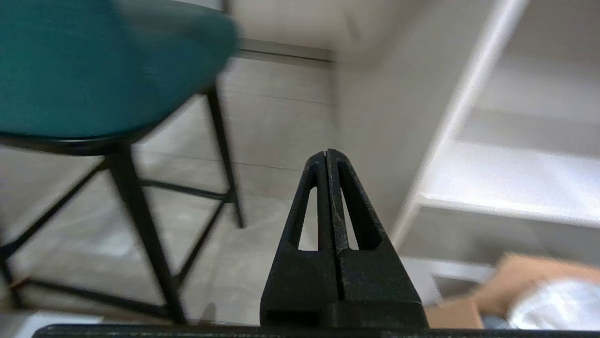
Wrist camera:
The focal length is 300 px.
Question: So how far away from us is the spot at (335,44) in this picture in millimeters? Return JSON.
Answer: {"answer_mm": 1953}

Question: in the picture how much farther away the spot at (127,249) is than the spot at (123,97)
(in millimeters) Return JSON.
Answer: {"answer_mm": 505}

Question: How far from the camera would you say the spot at (521,80) is in millimeters? Return JSON.
Answer: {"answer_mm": 663}

Question: Give me the range from the camera to the spot at (408,38). (in millimeters) Return JSON.
Answer: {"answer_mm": 513}

